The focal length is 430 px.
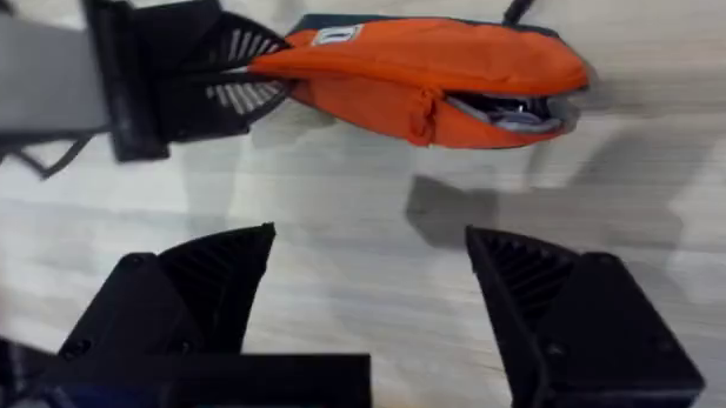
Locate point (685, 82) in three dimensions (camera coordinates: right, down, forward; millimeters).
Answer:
(202, -76, 267)

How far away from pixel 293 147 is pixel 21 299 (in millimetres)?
543

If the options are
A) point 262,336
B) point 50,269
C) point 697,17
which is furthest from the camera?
point 50,269

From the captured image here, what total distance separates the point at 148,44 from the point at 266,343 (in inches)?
12.11

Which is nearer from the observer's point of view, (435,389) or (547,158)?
(547,158)

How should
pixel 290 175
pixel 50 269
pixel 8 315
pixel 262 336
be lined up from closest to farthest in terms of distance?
pixel 290 175
pixel 262 336
pixel 50 269
pixel 8 315

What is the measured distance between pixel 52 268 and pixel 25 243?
0.07 metres

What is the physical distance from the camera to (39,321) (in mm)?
634

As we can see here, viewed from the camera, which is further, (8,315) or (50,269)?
(8,315)

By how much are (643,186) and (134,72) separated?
1.095ft

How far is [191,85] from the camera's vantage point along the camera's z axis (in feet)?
0.93

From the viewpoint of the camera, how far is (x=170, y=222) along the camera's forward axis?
487 mm

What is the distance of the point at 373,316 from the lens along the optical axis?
0.39 metres

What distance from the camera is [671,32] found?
26.7 cm

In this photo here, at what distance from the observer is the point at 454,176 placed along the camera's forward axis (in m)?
0.34

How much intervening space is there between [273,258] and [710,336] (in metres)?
0.35

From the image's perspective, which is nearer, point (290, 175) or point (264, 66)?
point (264, 66)

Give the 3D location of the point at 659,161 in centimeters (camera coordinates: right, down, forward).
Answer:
(19.4, -2.8, 27.9)

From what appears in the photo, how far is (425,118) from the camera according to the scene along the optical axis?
10.02 inches

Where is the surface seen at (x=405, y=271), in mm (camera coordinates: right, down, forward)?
(36, 58, 370)

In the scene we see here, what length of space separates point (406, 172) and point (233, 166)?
18.5 centimetres

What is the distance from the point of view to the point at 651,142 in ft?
0.92

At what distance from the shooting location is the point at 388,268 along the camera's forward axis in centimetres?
37.7
